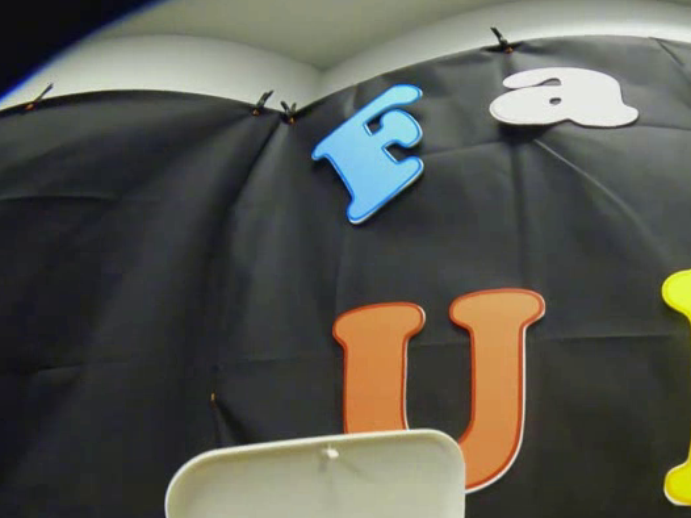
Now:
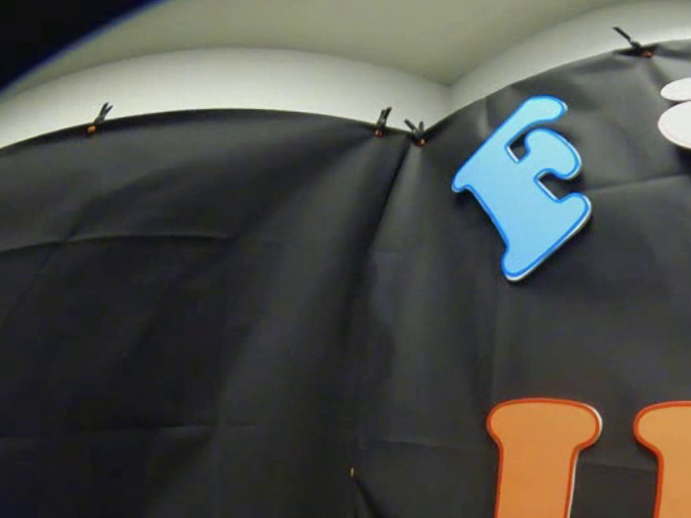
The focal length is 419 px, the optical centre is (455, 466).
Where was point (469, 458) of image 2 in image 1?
[318, 362]
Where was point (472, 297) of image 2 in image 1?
[320, 239]
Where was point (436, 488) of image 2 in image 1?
[289, 395]
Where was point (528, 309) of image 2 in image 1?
[367, 243]
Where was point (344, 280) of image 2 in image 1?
[208, 232]
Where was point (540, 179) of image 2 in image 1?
[386, 147]
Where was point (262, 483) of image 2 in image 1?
[134, 413]
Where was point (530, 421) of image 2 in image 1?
[368, 322]
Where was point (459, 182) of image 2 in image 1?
[318, 151]
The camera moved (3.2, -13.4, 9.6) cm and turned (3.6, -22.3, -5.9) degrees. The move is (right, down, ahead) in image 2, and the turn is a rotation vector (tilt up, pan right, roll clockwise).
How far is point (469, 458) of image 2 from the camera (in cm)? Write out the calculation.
Same point in image 1: (318, 362)
Lens distortion: too large to triangulate
Estimated depth ≈ 54.9 cm
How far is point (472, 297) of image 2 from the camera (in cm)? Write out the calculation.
Same point in image 1: (320, 239)
Lens distortion: too large to triangulate
Estimated depth ≈ 54.6 cm
